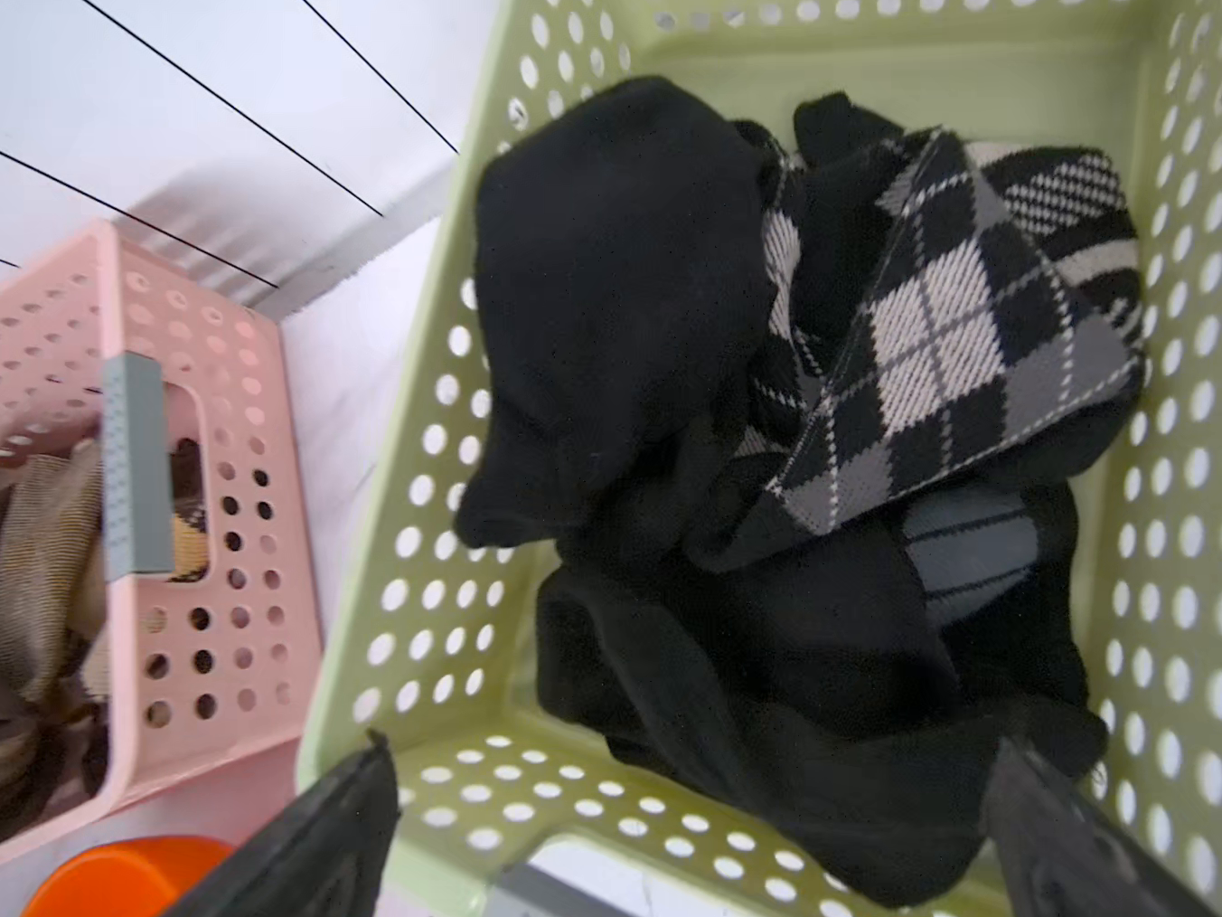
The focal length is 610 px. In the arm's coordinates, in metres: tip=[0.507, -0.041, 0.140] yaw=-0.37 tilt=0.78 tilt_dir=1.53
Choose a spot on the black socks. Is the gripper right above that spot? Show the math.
Black socks: pixel (629, 291)
Spot straight below the gripper: (768, 724)
Gap right in the picture ≈ -0.030 m
Gap up in the picture ≈ 0.101 m
Picture right, in the arm's axes = (cos(yaw), sin(yaw)) = (cos(-0.37), sin(-0.37)) = (0.932, -0.362)
Picture up, in the arm's axes = (-sin(yaw), cos(yaw)) = (0.362, 0.932)
Move = gap right × picture right + gap up × picture up = -0.030 × (0.932, -0.362) + 0.101 × (0.362, 0.932) = (0.009, 0.105) m
Target = tip + move = (0.507, -0.041) + (0.009, 0.105) = (0.516, 0.064) m
Length of the move = √(0.009² + 0.105²) = 0.105 m
Lined up (within 0.02 m)? 0.105 ≥ 0.02, so no
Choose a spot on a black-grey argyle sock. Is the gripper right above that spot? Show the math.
Black-grey argyle sock: pixel (941, 336)
Spot straight below the gripper: (768, 724)
Gap right in the picture ≈ 0.048 m
Gap up in the picture ≈ 0.092 m
Picture right, in the arm's axes = (cos(yaw), sin(yaw)) = (cos(-0.37), sin(-0.37)) = (0.932, -0.362)
Picture up, in the arm's axes = (-sin(yaw), cos(yaw)) = (0.362, 0.932)
Move = gap right × picture right + gap up × picture up = 0.048 × (0.932, -0.362) + 0.092 × (0.362, 0.932) = (0.078, 0.068) m
Target = tip + move = (0.507, -0.041) + (0.078, 0.068) = (0.585, 0.027) m
Length of the move = √(0.078² + 0.068²) = 0.103 m
Lined up (within 0.02 m)? 0.103 ≥ 0.02, so no
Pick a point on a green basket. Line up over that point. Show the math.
Green basket: pixel (1203, 368)
Spot straight below the gripper: (768, 724)
Gap right in the picture ≈ 0.104 m
Gap up in the picture ≈ 0.077 m
Picture right, in the arm's axes = (cos(yaw), sin(yaw)) = (cos(-0.37), sin(-0.37)) = (0.932, -0.362)
Picture up, in the arm's axes = (-sin(yaw), cos(yaw)) = (0.362, 0.932)
Move = gap right × picture right + gap up × picture up = 0.104 × (0.932, -0.362) + 0.077 × (0.362, 0.932) = (0.125, 0.034) m
Target = tip + move = (0.507, -0.041) + (0.125, 0.034) = (0.632, -0.007) m
Length of the move = √(0.125² + 0.034²) = 0.130 m
Lined up to begin with (within 0.02 m)? 0.130 ≥ 0.02, so no
